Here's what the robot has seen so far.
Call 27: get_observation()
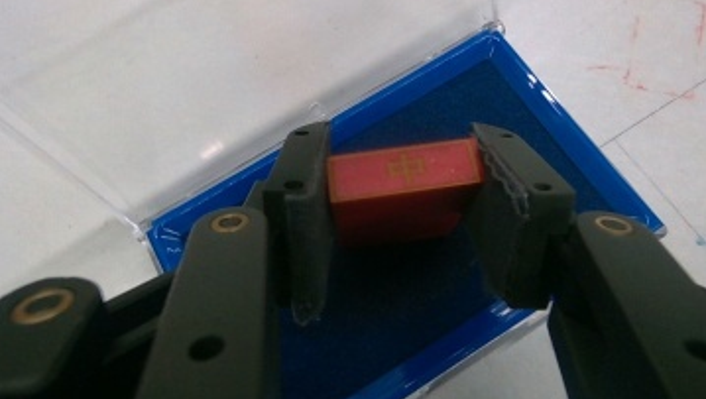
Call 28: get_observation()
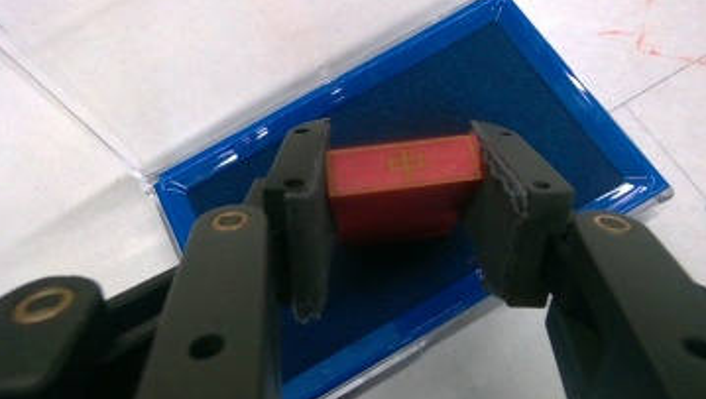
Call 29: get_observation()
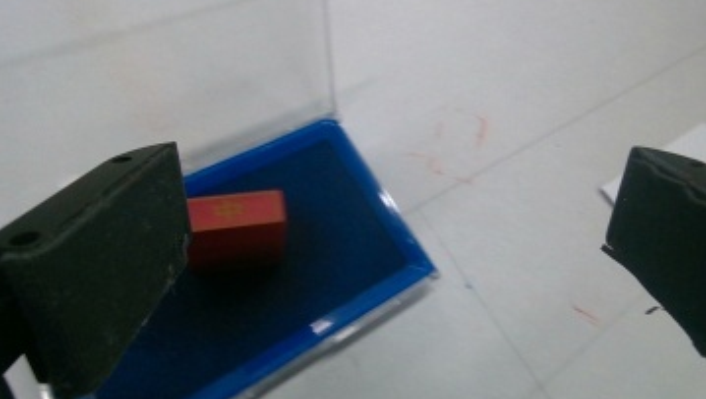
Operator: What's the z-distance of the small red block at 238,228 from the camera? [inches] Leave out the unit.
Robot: 5.1
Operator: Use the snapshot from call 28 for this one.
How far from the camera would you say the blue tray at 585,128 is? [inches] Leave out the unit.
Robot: 5.0
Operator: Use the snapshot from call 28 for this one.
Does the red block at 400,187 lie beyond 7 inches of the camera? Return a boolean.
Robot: False
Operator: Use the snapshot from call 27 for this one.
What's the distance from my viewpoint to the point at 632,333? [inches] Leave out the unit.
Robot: 2.1
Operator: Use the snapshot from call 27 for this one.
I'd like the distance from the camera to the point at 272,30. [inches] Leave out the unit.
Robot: 6.8
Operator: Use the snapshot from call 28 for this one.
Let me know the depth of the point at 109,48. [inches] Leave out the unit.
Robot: 7.0
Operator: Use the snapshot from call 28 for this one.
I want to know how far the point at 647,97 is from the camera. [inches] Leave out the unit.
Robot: 5.6
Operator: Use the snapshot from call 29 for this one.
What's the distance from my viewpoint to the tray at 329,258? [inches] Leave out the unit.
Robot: 6.6
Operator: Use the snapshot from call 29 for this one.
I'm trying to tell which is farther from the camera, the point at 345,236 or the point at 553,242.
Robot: point at 553,242
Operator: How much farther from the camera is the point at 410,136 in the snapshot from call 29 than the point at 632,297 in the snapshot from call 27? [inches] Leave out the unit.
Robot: 6.2
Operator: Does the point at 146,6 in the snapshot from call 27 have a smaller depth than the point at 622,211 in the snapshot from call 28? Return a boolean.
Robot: False
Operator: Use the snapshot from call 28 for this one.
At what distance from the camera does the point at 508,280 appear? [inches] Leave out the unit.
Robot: 3.4
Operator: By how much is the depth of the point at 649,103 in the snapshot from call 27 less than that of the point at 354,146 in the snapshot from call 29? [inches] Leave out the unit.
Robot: 1.8
